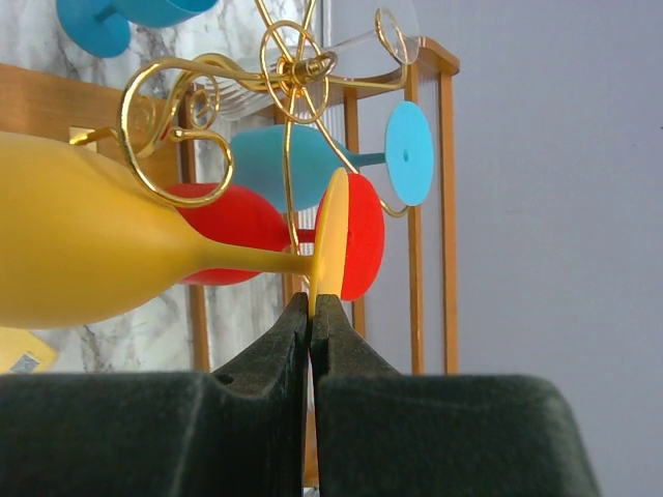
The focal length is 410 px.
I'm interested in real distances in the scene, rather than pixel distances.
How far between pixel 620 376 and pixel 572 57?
41.4 centimetres

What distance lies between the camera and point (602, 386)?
518 mm

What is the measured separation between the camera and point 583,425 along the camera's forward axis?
0.532m

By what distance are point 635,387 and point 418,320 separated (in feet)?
1.026

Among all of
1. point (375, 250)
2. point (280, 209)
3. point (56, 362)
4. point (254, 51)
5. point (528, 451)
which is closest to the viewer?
point (528, 451)

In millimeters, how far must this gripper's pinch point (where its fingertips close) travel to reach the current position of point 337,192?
41

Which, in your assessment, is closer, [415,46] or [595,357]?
[415,46]

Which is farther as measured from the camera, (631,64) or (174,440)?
(631,64)

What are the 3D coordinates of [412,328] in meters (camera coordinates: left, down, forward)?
(-0.082, 0.081, 0.422)

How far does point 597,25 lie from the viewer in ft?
1.671

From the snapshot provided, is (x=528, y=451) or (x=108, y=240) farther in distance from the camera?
(x=108, y=240)

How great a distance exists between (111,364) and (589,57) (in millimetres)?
695

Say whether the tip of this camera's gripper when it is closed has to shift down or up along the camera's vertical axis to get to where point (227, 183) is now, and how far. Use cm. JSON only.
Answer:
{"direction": "up", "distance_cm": 4.7}

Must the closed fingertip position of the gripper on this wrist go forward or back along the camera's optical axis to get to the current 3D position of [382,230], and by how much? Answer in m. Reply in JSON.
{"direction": "forward", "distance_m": 0.119}

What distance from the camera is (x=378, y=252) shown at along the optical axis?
0.266 m

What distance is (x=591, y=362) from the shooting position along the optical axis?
20.68 inches

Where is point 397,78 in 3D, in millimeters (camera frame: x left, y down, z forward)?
(-74, -199, 469)

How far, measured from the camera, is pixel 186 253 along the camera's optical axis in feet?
0.516

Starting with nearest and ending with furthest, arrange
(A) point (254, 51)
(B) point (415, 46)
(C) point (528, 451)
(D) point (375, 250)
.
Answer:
(C) point (528, 451) → (D) point (375, 250) → (B) point (415, 46) → (A) point (254, 51)

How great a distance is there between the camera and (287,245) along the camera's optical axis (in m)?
0.275

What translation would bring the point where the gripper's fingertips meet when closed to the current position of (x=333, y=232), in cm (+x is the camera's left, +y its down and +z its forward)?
(-0.7, -2.5, 0.4)

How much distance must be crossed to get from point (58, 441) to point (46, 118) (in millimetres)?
464

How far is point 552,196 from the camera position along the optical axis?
54.7cm

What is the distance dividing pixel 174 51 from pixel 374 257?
429mm

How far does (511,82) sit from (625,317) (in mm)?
349

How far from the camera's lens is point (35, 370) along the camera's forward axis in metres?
0.392

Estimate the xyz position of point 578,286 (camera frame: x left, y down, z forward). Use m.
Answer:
(-0.322, 0.047, 0.532)
